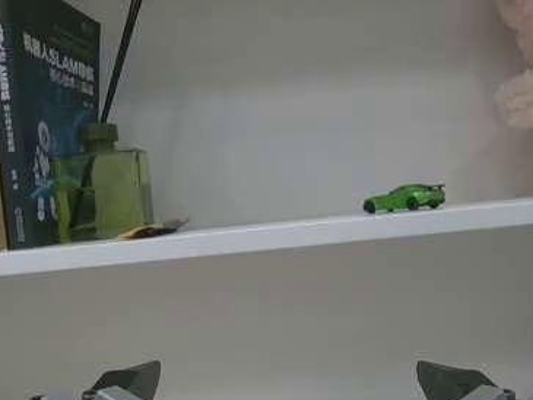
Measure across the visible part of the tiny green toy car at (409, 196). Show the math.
Actual size ≈ 7.5 cm
Edge pixels: (365, 200), (443, 194)
Size in pixels = sqrt((443 - 365)^2 + (200 - 194)^2) = 78 px
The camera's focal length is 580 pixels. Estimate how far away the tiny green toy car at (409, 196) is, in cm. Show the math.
Depth = focal length * actual size / size in pixels = 580 * 7.5 / 78 = 55.8 cm
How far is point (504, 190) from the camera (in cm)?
69.6
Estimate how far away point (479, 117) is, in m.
0.69
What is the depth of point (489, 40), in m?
0.68
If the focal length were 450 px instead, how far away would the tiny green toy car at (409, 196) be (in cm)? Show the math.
Depth = focal length * actual size / size in pixels = 450 * 7.5 / 78 = 43.3 cm
